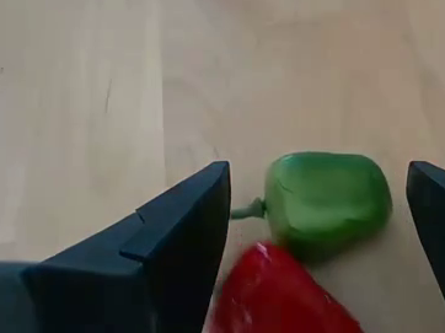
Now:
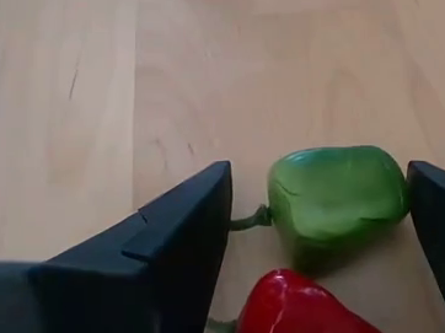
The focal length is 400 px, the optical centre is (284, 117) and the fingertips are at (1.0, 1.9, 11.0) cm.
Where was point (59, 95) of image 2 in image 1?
[96, 109]
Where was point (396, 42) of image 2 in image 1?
[407, 44]
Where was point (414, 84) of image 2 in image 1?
[425, 85]
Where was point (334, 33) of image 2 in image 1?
[347, 39]
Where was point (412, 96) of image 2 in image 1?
[421, 97]
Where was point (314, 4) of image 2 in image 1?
[327, 10]
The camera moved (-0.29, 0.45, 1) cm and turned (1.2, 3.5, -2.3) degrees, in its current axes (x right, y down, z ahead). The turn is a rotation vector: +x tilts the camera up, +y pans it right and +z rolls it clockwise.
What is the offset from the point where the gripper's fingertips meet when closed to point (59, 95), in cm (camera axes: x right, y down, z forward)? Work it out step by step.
Same point in image 1: (96, 109)
Lens distortion: small
With the camera's turn undone = (96, 109) rotated by (-1.2, -3.5, 2.3) degrees = (66, 109)
Parallax in y = 109 - 95 = 14 px
Pixels from centre = 109 - 117 = -8 px
Depth = (focal length · move down - pixels from centre · move ahead) / parallax = (400 · 0.45 - (-8) · 1) / 14 = (180 - (-8)) / 14 = 188 / 14 = 13.4 cm
Right of the camera = (x - centre x) · depth / focal length = (59 - 284) · 13.4 / 400 = -7.5 cm
Down from the camera = (y - centre y) · depth / focal length = (95 - 117) · 13.4 / 400 = -0.7 cm
Offset = (right, down, depth) - fingertips = (-7.5, -0.7, 13.4) - (1.0, 1.9, 11.0) = (-8.5, -2.6, 2.4) cm
Between the fingers? no
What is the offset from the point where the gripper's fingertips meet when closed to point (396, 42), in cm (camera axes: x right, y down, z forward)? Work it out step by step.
Same point in image 1: (407, 44)
Lens distortion: small
With the camera's turn undone = (407, 44) rotated by (-1.2, -3.5, 2.3) degrees = (383, 58)
Parallax in y = 58 - 42 = 16 px
Pixels from centre = 58 - 117 = -59 px
Depth = (focal length · move down - pixels from centre · move ahead) / parallax = (400 · 0.45 - (-59) · 1) / 16 = (180 - (-59)) / 16 = 239 / 16 = 14.9 cm
Right of the camera = (x - centre x) · depth / focal length = (396 - 284) · 14.9 / 400 = 4.2 cm
Down from the camera = (y - centre y) · depth / focal length = (42 - 117) · 14.9 / 400 = -2.8 cm
Offset = (right, down, depth) - fingertips = (4.2, -2.8, 14.9) - (1.0, 1.9, 11.0) = (3.2, -4.7, 3.9) cm
Between the fingers? no
